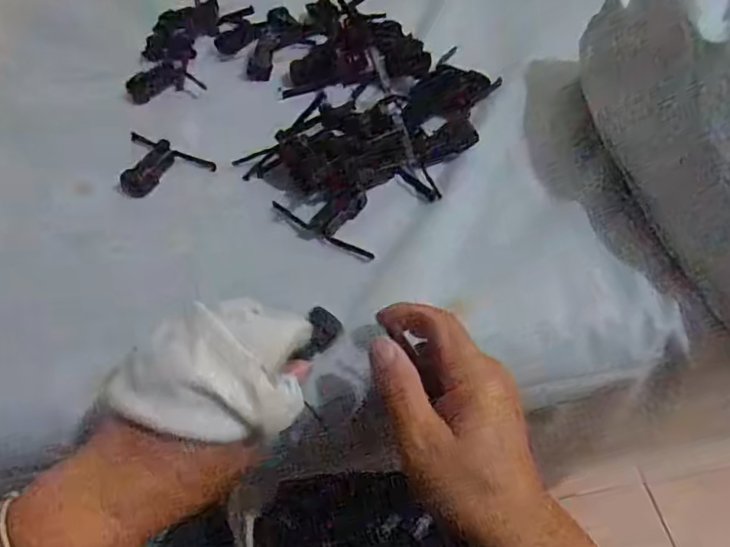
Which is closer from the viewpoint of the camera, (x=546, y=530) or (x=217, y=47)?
(x=546, y=530)

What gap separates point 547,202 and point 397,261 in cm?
11.5

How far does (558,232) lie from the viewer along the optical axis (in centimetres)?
36.3

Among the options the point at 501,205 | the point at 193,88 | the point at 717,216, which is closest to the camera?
the point at 717,216

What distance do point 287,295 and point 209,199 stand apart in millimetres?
109

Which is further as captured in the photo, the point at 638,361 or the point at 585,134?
the point at 585,134

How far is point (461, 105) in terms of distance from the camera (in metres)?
0.43

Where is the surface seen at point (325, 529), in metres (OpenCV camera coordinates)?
(-0.021, 0.131, 0.277)

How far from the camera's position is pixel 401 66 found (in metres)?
0.45

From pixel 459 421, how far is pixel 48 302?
27.0 cm

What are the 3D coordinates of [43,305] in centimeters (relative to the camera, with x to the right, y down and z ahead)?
(-20.9, 2.1, 34.1)

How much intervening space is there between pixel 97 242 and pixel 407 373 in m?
0.24

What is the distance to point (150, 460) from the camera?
9.63 inches

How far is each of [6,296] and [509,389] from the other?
0.32 metres

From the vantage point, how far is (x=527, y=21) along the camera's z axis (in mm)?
481

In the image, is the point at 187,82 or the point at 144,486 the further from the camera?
the point at 187,82

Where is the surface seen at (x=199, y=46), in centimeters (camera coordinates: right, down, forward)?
(-15.3, -21.0, 49.1)

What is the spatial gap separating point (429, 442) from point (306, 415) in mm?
78

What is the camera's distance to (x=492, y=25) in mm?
490

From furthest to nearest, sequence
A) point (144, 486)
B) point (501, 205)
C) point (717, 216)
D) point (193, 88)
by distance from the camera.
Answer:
1. point (193, 88)
2. point (501, 205)
3. point (717, 216)
4. point (144, 486)

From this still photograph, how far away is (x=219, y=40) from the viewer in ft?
1.62

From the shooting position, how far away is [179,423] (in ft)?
0.79

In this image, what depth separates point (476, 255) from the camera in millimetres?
356
